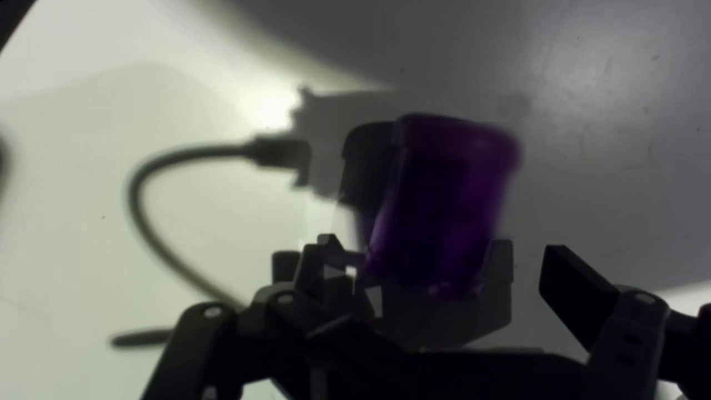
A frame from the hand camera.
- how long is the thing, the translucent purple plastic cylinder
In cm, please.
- 5.8 centimeters
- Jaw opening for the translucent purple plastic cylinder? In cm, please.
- 4.0 centimeters
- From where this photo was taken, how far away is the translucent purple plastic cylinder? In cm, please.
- 13.5 centimeters
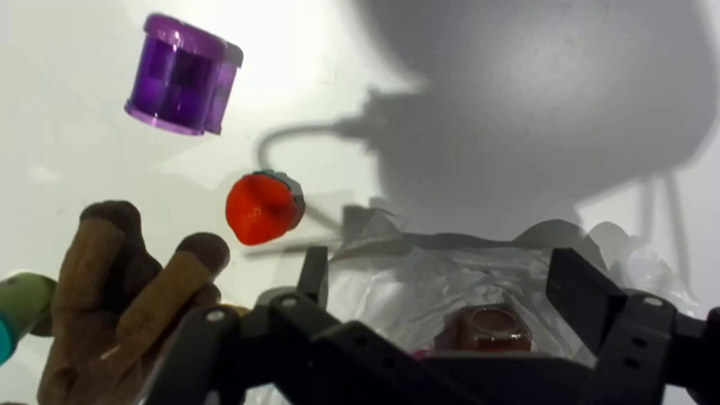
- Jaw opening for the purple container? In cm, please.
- 5.7 centimeters
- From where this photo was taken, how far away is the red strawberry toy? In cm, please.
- 26.1 centimeters
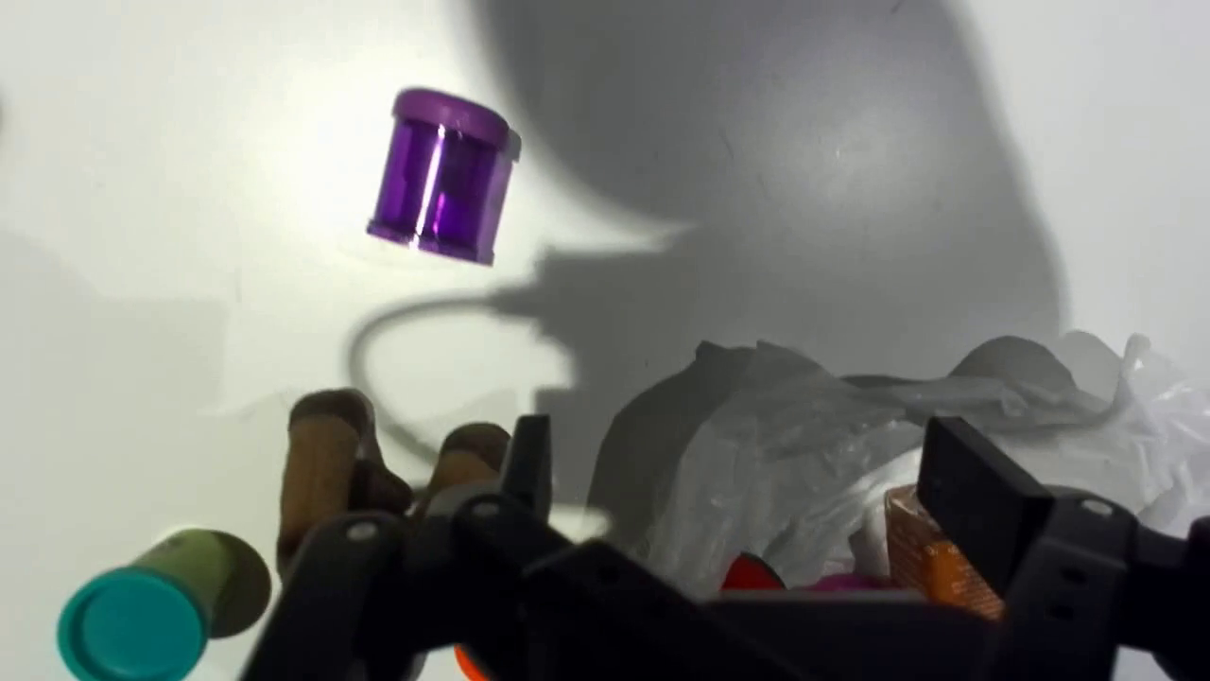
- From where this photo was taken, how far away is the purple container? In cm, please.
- 26.5 centimeters
